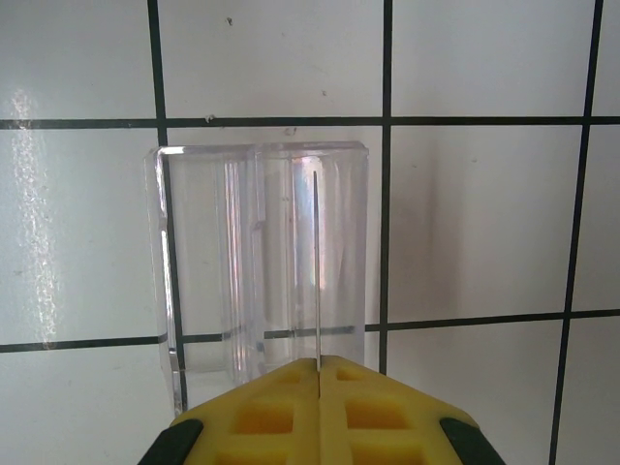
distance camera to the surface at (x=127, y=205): 6.7 inches
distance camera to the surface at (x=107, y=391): 7.2 inches
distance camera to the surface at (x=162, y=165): 6.6 inches
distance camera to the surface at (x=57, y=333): 6.9 inches
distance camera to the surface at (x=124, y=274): 6.9 inches
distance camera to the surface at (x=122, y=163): 6.5 inches
